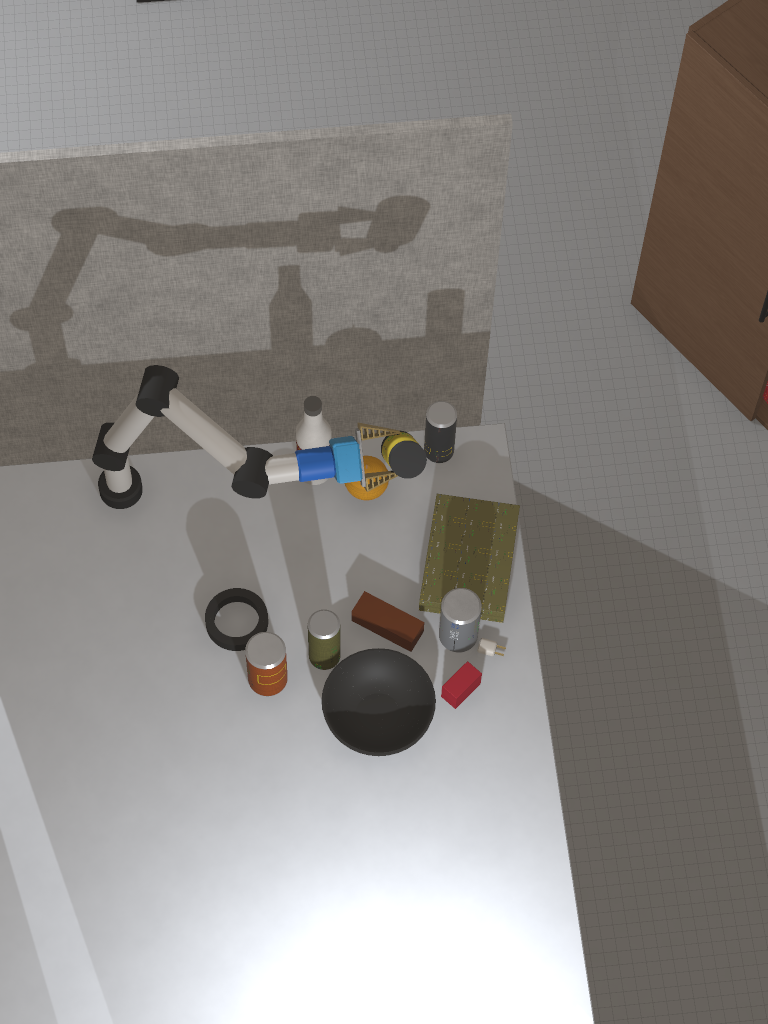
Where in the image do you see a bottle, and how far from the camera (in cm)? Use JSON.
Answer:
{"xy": [404, 455], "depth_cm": 354.0}

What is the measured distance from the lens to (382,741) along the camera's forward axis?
12.146 ft

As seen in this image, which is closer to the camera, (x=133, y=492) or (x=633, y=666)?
(x=133, y=492)

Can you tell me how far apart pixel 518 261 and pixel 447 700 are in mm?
1450

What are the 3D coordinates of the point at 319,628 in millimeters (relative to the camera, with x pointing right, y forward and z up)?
(-105, 3654, -189)

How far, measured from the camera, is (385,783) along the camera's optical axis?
367.5 centimetres

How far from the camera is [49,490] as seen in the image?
3.913 meters

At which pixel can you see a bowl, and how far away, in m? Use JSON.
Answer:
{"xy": [378, 702], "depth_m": 3.736}

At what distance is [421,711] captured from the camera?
3711 millimetres

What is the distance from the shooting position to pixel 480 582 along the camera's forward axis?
3.799m

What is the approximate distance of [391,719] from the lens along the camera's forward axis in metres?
3.722

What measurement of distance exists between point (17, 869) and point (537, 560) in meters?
1.396

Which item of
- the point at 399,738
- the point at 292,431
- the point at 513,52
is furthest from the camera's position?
the point at 513,52

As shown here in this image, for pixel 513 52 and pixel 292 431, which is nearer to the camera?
pixel 292 431

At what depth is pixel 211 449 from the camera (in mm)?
3551

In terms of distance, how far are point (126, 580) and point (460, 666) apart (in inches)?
23.12

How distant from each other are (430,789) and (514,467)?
114.2 cm

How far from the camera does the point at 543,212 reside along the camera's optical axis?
194.90 inches

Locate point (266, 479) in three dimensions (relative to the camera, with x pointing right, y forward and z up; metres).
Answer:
(-0.185, 3.544, 0.051)
